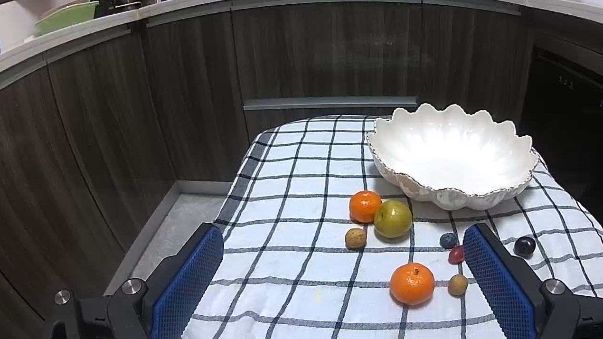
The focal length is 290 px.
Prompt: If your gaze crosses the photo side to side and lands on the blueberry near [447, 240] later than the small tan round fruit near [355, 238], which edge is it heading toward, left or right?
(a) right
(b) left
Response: a

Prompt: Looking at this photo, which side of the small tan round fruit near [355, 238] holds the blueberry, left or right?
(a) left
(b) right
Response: b

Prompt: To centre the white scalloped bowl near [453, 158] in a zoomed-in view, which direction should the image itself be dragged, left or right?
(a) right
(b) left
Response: b

